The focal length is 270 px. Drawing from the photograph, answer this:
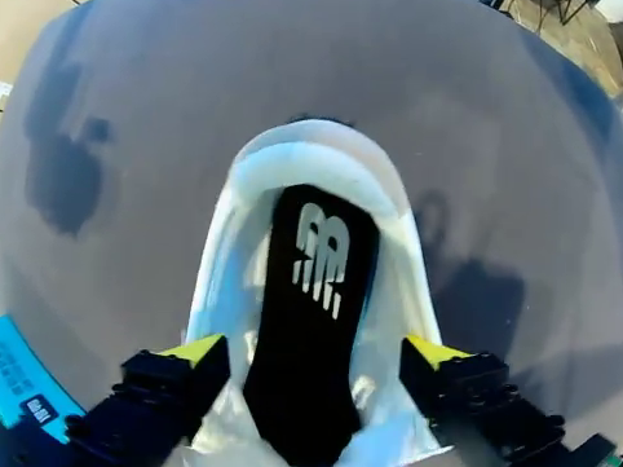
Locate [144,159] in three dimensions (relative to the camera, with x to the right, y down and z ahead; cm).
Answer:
(-14.9, -6.6, 20.5)

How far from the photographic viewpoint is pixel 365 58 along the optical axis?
0.594 ft

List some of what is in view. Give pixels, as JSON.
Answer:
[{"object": "shoe", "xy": [312, 157]}]

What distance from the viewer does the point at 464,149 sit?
173mm

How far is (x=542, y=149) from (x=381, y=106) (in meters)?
0.148

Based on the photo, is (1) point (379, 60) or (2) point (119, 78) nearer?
(1) point (379, 60)

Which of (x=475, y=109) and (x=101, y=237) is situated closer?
(x=475, y=109)

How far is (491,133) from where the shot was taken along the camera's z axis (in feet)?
0.557

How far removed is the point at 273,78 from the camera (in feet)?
0.623

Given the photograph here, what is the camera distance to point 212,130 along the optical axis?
196 mm

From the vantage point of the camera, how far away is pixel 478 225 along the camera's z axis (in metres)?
0.173

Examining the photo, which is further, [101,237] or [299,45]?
[101,237]

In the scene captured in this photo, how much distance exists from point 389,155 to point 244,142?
0.348 ft

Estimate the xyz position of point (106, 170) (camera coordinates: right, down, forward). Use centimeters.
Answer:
(-20.4, -6.3, 21.1)

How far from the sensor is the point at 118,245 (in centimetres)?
20.9

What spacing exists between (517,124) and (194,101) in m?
0.273

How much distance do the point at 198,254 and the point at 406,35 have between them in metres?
0.249

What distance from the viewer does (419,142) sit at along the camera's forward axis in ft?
0.583
